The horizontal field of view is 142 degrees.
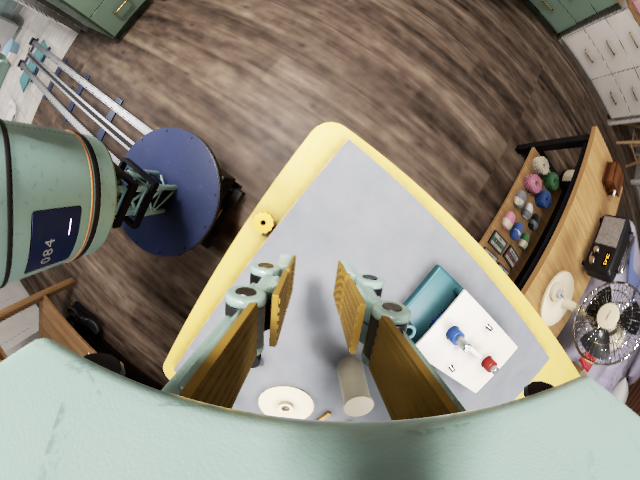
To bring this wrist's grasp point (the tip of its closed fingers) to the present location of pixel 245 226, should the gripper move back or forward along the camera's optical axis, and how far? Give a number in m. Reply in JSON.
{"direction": "forward", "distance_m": 0.120}

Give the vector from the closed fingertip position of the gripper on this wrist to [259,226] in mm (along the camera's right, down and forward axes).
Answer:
(-69, -51, 107)

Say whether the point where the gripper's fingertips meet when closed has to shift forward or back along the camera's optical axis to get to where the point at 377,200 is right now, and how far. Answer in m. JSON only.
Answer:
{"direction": "forward", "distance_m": 0.109}

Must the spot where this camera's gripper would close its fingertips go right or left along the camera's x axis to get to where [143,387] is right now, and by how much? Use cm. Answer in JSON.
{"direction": "left", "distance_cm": 2.1}

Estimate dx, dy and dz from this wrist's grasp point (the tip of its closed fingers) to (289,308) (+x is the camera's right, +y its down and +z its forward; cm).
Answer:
(-3.6, 5.4, 12.9)

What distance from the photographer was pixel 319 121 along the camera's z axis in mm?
1045

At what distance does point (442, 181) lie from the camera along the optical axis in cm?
110.9

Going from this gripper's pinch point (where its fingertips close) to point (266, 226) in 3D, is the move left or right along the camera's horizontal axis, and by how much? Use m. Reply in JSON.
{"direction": "left", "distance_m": 0.060}

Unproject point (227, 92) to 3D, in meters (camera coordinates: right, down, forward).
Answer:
(-0.426, -0.679, 1.001)

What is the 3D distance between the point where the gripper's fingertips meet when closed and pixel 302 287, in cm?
12.8

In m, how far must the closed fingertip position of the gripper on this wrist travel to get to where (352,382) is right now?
0.18

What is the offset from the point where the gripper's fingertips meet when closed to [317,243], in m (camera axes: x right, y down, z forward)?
(0.001, -0.031, 0.115)

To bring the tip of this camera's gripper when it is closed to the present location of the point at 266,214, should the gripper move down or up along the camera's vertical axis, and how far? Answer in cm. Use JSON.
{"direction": "up", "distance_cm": 6.5}

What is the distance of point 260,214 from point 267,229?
2.0cm

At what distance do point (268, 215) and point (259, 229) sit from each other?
0.067 feet

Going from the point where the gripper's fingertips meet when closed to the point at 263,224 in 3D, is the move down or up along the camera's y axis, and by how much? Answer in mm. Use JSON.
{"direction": "up", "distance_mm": 54}

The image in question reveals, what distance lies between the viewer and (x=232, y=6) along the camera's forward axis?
0.90 metres

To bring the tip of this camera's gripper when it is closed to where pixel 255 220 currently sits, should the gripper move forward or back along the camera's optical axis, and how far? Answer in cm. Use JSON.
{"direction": "forward", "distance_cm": 10.5}

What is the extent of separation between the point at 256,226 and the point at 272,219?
0.070 ft

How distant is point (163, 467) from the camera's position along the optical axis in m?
0.01
